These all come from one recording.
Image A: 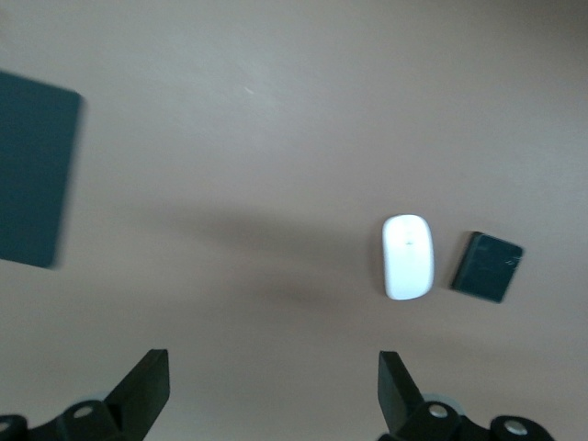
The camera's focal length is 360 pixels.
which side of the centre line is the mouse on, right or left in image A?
Right
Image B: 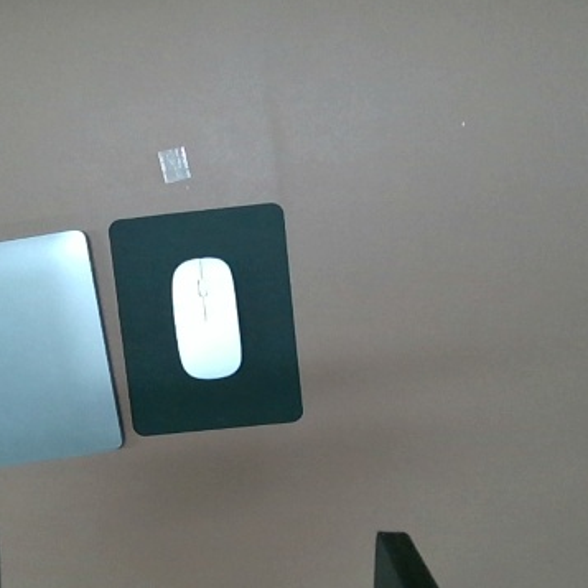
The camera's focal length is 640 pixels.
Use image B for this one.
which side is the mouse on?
Left
